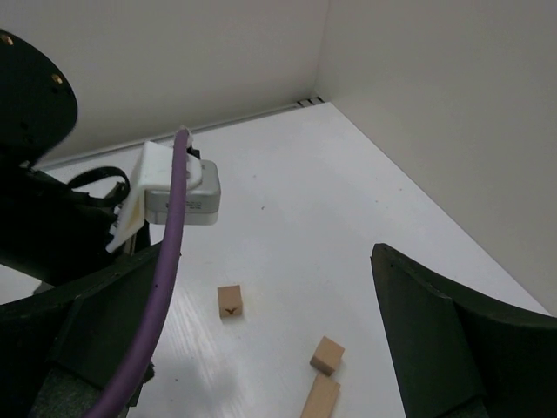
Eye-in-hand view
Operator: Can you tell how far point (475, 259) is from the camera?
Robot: 565 millimeters.
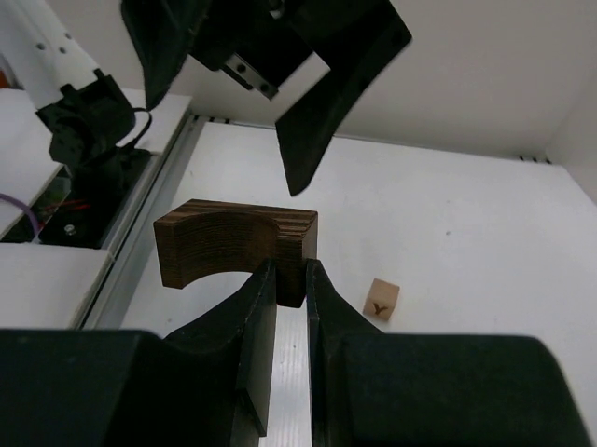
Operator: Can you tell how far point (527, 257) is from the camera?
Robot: 514 millimeters.
